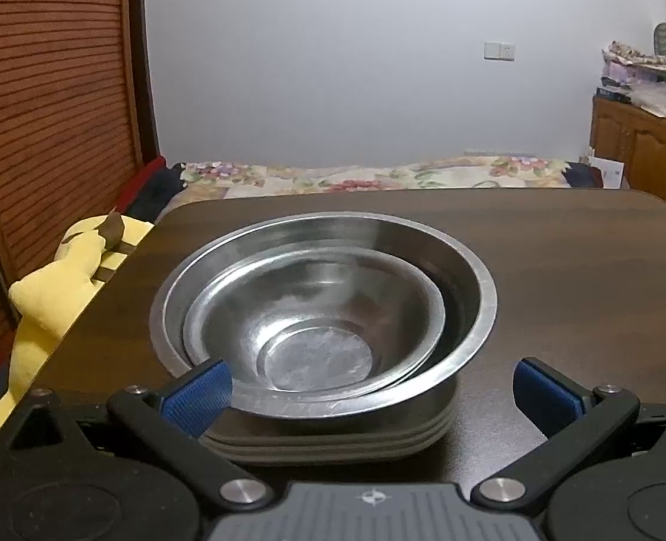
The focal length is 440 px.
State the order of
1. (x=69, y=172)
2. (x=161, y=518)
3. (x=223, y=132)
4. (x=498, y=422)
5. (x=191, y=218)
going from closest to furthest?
(x=161, y=518) < (x=498, y=422) < (x=191, y=218) < (x=69, y=172) < (x=223, y=132)

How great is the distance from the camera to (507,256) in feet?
1.272

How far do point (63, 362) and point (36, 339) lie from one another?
244 mm

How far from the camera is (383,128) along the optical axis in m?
2.213

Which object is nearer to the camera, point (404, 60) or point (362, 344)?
point (362, 344)

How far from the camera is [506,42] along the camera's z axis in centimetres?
193.3

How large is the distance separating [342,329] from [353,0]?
2.148m

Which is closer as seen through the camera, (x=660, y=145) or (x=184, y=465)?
(x=184, y=465)

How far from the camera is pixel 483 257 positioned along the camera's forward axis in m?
0.391

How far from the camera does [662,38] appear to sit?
164.3 cm

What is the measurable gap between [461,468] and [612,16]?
261.2 centimetres

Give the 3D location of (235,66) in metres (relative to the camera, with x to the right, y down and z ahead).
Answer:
(-0.534, -1.062, 2.096)

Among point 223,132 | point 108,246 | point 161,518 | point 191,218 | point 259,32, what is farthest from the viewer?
point 223,132

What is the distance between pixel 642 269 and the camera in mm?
347

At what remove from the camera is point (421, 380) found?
16.2cm

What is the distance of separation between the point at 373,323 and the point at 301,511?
0.198 m

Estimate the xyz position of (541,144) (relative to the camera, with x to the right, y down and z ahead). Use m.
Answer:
(1.149, -0.704, 2.172)

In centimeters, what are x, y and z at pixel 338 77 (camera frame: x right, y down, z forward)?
(1.0, -98.9, 210.3)

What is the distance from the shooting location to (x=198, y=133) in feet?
7.490

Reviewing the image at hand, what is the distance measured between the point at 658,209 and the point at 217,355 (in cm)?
56.1

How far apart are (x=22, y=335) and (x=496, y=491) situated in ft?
2.019

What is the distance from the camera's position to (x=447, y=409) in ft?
0.685

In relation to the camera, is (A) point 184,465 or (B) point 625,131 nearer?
(A) point 184,465
